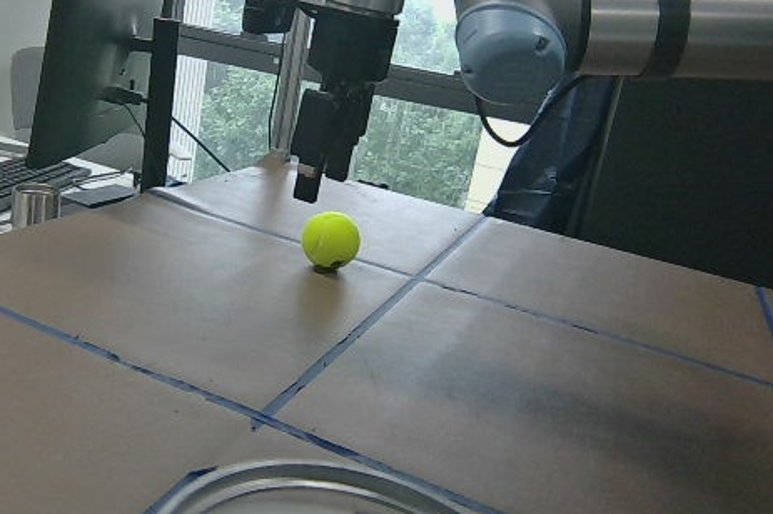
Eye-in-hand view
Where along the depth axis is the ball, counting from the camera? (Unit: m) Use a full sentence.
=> The ball is at a depth of 0.880 m.
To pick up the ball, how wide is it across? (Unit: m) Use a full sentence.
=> In reality, the ball is 0.067 m wide.
